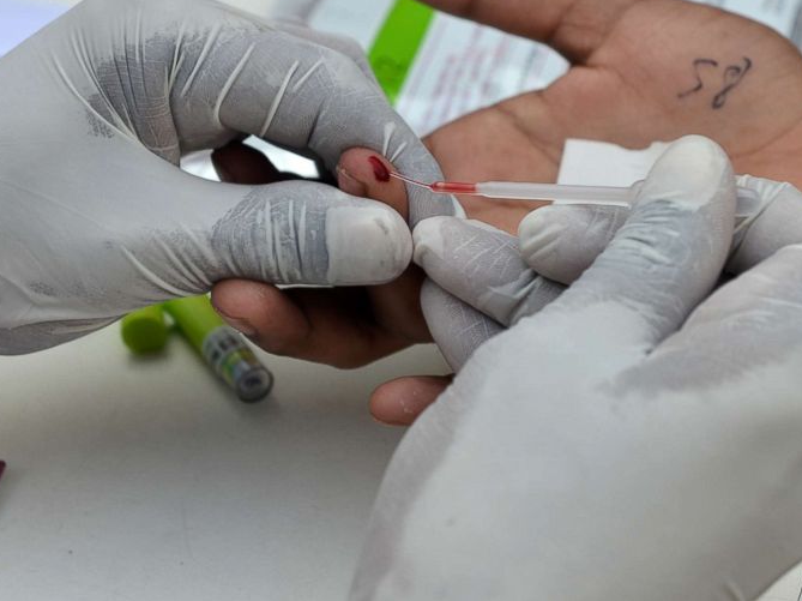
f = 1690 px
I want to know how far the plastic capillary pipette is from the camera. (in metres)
About 0.400 m

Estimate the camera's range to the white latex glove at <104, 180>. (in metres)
About 0.402 m

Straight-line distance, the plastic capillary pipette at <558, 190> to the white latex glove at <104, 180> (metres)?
About 0.108 m

